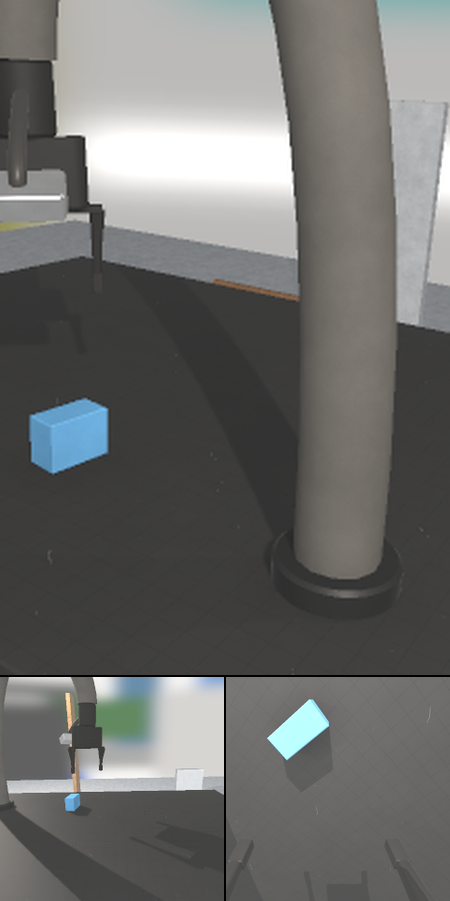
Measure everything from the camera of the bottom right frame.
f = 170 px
is the block at (298, 729) further away than 3 inches from cam
Return a boolean.
Answer: true
is point (434, 713) further away than 4 inches from cam
Return a boolean.
Answer: true
is point (415, 773) further away than 5 inches from cam
Return a boolean.
Answer: true
is point (250, 766) further away than 22 inches from cam
Return a boolean.
Answer: false
is point (431, 729) further away than 20 inches from cam
Return a boolean.
Answer: false
is point (252, 826) further away than 30 inches from cam
Return a boolean.
Answer: false
So which is further, point (329, 875) or point (442, 686)?
Answer: point (329, 875)
Next, the distance between the block at (298, 729) and point (431, 729).
Answer: 6.6 inches
